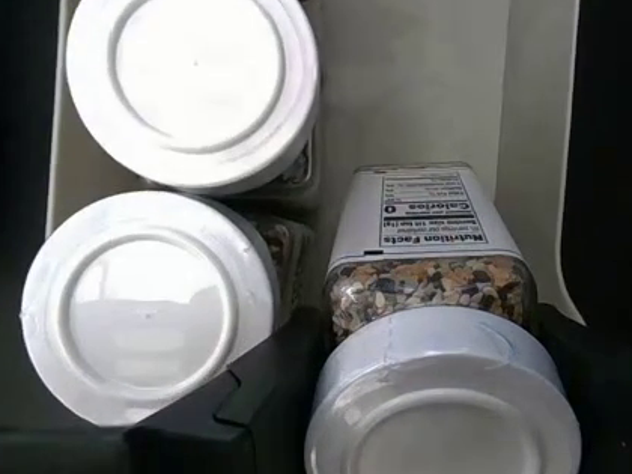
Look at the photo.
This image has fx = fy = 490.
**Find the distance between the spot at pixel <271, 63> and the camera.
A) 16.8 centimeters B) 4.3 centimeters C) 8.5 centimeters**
C) 8.5 centimeters

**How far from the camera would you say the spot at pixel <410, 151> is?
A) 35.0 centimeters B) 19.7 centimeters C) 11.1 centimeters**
B) 19.7 centimeters

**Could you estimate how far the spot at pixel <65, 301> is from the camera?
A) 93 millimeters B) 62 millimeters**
A) 93 millimeters

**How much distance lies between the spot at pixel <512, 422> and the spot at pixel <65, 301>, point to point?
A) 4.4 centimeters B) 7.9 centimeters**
B) 7.9 centimeters

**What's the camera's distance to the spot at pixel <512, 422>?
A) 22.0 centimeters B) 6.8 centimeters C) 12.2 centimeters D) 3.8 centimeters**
B) 6.8 centimeters

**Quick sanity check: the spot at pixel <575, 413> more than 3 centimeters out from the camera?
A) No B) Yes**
B) Yes

